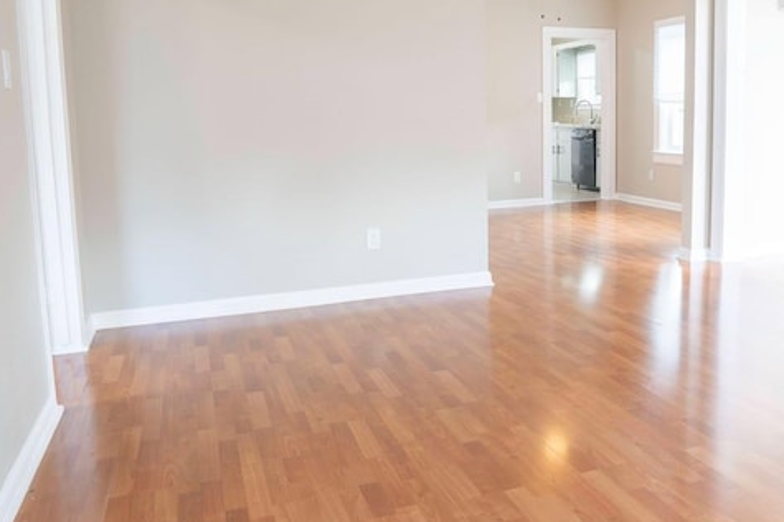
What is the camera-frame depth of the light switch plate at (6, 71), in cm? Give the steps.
Edges: (5, 49), (7, 89)
Real size parallel to the image plane ~ 13.8 cm
Apparent size = sqrt((7 - 5)**2 + (89 - 49)**2) = 40 px
Focal length ~ 730 px
Distance = focal length * real size / apparent size = 730 * 13.8 / 40 = 251.8 cm
